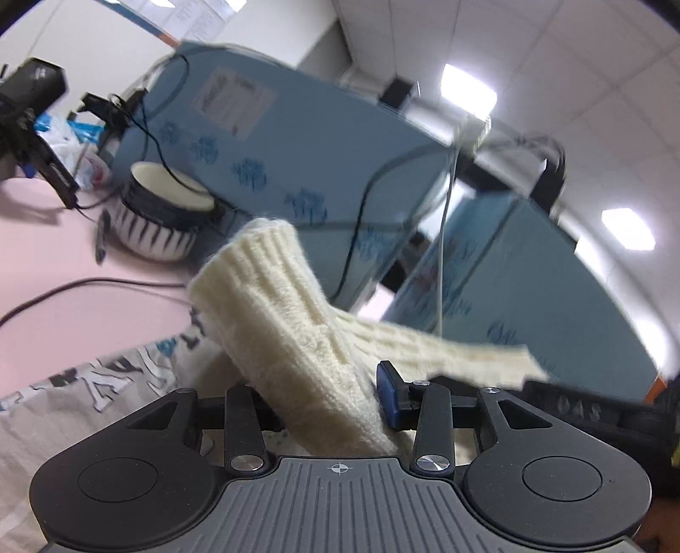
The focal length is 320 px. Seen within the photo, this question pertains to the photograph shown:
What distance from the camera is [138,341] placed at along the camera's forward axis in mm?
196

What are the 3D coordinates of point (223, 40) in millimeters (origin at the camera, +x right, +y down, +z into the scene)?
(-879, -1842, 1667)

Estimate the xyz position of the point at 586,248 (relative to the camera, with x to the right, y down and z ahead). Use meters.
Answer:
(3.221, -0.539, 3.221)

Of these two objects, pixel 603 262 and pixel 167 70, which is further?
pixel 603 262

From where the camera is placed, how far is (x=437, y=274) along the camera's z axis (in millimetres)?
314

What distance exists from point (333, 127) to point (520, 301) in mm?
275

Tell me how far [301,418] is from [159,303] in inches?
8.87

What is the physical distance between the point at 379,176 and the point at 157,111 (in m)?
0.35

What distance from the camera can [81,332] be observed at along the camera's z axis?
0.16m

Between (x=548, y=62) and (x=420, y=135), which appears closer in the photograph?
(x=420, y=135)

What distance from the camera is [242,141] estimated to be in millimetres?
338

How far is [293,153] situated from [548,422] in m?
0.34

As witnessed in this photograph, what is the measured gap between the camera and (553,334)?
31.1cm

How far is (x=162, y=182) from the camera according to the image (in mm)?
294

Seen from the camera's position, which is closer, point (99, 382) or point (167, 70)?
point (99, 382)

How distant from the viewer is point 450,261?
1.052 feet

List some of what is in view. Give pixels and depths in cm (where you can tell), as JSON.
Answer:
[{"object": "pink counter", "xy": [64, 263]}, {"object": "cream ribbed garment", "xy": [293, 340]}, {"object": "striped bowl", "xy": [157, 221], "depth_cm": 27.3}]

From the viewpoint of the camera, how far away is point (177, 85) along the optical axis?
0.34 m
